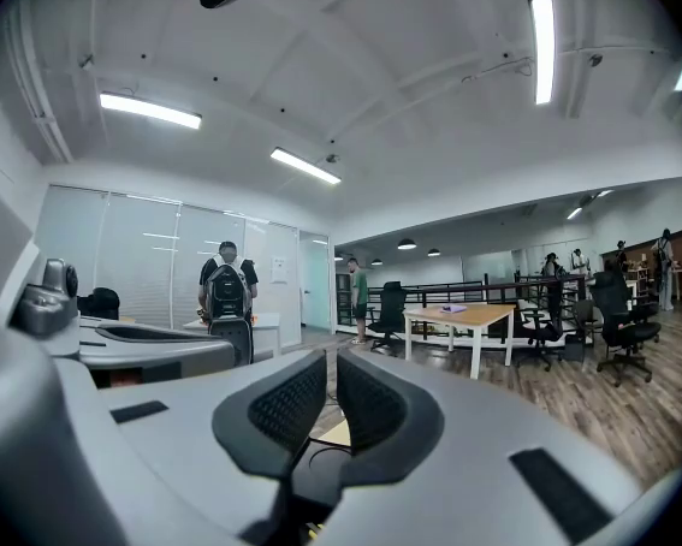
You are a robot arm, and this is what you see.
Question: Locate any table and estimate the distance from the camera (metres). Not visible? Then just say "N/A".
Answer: 461,315, 1.7 metres

